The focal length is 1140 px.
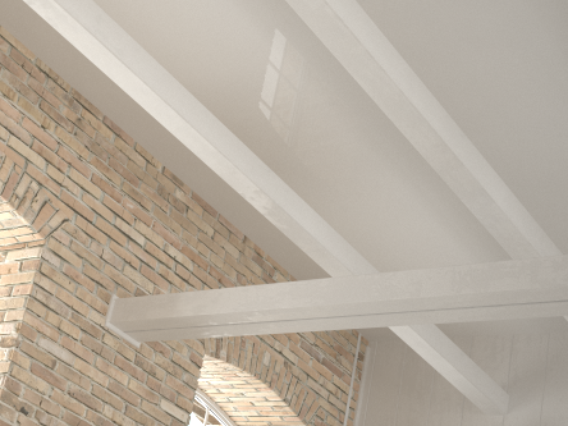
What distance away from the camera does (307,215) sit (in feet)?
23.3

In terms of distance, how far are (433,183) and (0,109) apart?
9.22ft

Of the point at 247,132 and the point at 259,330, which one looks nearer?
the point at 259,330

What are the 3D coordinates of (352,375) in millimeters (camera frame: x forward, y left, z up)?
(9874, -561, -1365)

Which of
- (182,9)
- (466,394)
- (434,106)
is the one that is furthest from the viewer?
(466,394)

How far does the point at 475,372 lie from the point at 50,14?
4.68 m

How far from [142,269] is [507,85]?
8.41 feet

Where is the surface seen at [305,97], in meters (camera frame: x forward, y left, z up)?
(7.07, -0.11, 0.68)

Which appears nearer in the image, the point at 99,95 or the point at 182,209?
the point at 99,95

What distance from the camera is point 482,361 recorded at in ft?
31.4

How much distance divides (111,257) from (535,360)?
3646 millimetres

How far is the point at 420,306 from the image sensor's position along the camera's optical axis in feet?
20.7

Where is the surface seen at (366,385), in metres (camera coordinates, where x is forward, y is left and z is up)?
(9.99, -0.68, -1.47)

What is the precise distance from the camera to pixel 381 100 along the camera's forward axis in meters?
5.77

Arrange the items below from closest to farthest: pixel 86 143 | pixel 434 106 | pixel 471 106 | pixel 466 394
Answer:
pixel 434 106
pixel 471 106
pixel 86 143
pixel 466 394

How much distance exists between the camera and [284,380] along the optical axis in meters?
9.01

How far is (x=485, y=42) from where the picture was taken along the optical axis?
6.40m

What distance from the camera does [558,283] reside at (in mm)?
5858

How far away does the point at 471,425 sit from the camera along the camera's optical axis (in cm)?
933

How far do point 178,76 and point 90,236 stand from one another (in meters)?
1.17

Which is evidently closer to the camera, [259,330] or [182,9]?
[182,9]

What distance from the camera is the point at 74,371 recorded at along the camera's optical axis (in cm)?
701

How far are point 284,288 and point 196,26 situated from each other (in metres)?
1.57
